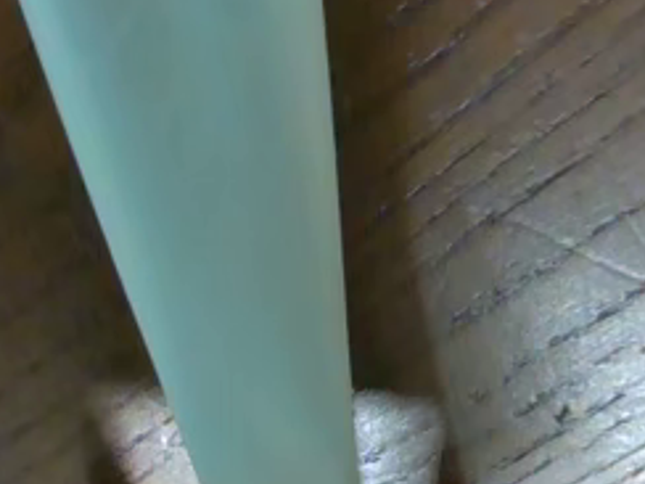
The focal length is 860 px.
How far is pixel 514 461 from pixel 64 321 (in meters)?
0.048

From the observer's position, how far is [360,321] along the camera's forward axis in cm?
8.2

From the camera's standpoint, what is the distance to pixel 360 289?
8.0 cm

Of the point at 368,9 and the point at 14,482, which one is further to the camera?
the point at 14,482

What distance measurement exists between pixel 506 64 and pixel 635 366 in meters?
0.034

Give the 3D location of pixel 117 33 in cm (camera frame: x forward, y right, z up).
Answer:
(6.0, -1.5, 1.5)

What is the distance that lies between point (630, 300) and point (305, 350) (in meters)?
0.031

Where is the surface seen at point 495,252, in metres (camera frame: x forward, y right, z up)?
(0.079, 0.016, -0.001)

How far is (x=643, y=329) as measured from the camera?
8.3 cm

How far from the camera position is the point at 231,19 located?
0.199 feet

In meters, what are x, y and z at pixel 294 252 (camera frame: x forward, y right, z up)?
(0.070, -0.002, -0.001)

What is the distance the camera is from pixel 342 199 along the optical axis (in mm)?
76

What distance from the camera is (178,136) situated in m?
0.064

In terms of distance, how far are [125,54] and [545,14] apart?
0.033m

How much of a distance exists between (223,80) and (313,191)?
0.012 metres

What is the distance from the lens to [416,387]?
0.281 feet

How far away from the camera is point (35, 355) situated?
0.083 m

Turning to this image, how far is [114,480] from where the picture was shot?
0.090 metres

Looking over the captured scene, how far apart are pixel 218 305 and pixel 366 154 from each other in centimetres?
1.8
